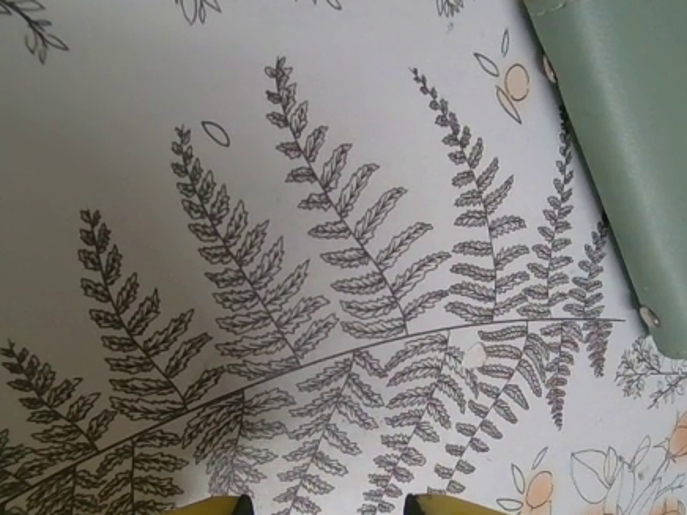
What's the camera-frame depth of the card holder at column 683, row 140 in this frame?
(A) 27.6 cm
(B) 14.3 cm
(B) 14.3 cm
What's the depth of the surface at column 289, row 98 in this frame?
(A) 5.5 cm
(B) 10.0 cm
(B) 10.0 cm
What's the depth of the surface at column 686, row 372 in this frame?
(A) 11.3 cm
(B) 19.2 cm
(B) 19.2 cm
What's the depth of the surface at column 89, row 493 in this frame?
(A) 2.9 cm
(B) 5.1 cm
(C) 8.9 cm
(C) 8.9 cm
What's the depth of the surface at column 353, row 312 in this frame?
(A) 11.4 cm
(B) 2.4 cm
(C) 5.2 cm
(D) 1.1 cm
(A) 11.4 cm
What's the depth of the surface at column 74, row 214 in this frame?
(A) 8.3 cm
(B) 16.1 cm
(A) 8.3 cm
